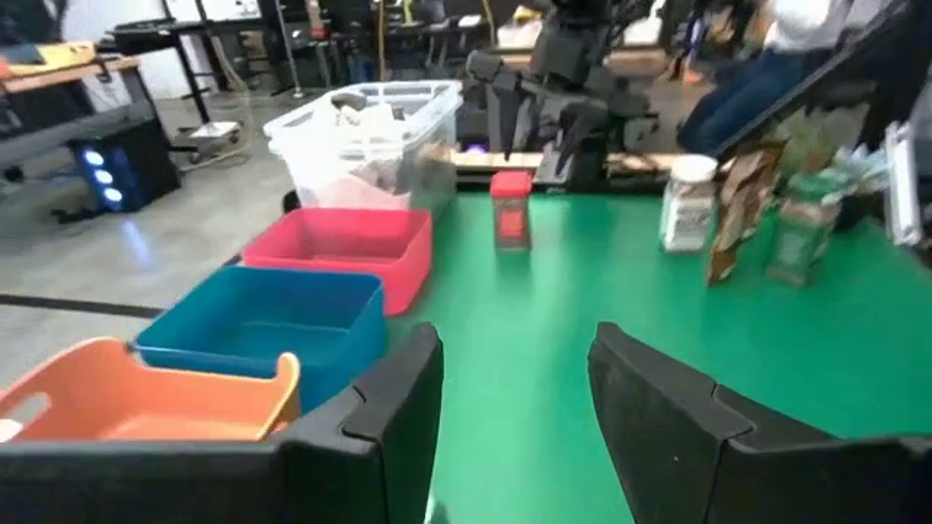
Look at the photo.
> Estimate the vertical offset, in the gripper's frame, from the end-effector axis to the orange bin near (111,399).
In the gripper's frame, the orange bin near (111,399) sits relative to its pointing line, up or down, at 17.7 centimeters down.
